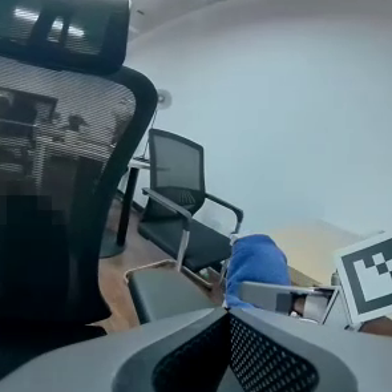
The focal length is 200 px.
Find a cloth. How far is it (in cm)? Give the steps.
Location: (255, 260)
Endpoints: (228, 271), (287, 271)
Span in pixels = 287 - 228 = 59 px
Actual span ~ 7.7 cm
Distance = focal length * actual span / span in pixels = 200 * 7.7 / 59 = 26.1 cm
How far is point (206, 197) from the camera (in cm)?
143.5
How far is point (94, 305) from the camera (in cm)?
36.6
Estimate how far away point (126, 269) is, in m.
1.33
